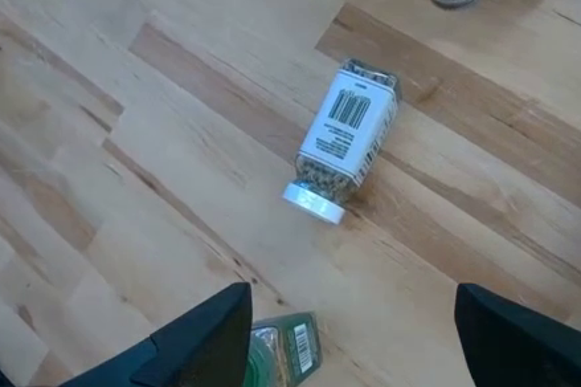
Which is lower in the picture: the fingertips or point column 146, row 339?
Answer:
point column 146, row 339
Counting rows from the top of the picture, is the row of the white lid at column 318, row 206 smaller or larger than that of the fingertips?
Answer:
smaller
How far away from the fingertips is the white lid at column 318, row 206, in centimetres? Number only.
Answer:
18.2
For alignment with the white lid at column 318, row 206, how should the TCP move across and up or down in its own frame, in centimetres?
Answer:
left by 1.0 and down by 3.3
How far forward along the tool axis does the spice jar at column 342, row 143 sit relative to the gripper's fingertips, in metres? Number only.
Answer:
0.191
